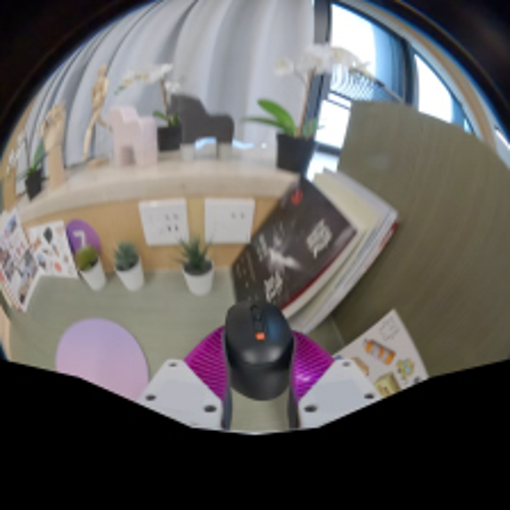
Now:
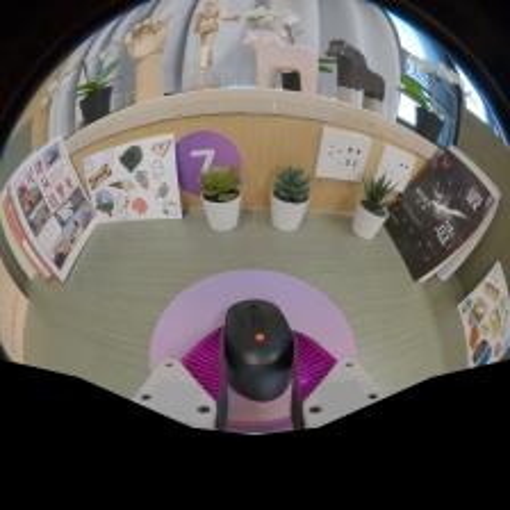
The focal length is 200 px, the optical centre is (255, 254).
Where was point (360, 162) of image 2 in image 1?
[181, 225]
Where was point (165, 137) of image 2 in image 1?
[59, 223]
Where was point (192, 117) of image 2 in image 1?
[68, 209]
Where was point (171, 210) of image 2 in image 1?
[72, 272]
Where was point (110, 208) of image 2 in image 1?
[44, 266]
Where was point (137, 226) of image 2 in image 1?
[58, 281]
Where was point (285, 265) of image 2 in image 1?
[120, 317]
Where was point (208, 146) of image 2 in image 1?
[80, 229]
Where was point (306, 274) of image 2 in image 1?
[130, 325]
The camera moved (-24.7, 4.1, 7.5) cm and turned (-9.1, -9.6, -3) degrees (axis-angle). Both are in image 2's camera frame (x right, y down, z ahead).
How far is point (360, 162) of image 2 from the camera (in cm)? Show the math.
Same point in image 1: (181, 225)
Lens distortion: too large to triangulate
Depth ≈ 27.4 cm
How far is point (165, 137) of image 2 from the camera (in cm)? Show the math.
Same point in image 1: (59, 223)
Lens distortion: too large to triangulate
Depth ≈ 24.2 cm
